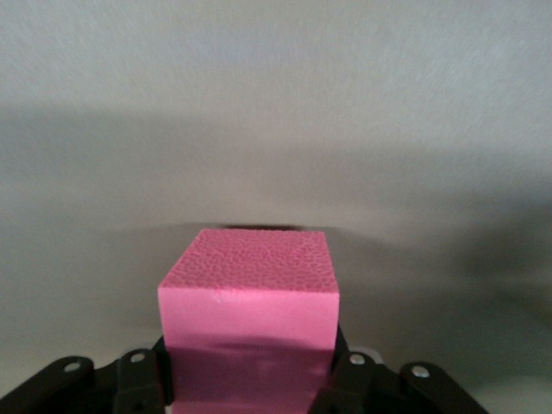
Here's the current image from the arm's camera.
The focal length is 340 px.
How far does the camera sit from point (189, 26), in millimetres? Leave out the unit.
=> 148
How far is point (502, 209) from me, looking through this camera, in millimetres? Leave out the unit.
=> 178
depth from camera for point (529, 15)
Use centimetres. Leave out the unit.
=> 14.9
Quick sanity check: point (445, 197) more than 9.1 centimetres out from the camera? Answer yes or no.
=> yes
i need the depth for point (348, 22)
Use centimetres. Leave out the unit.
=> 14.8
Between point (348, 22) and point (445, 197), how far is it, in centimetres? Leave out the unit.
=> 9.9
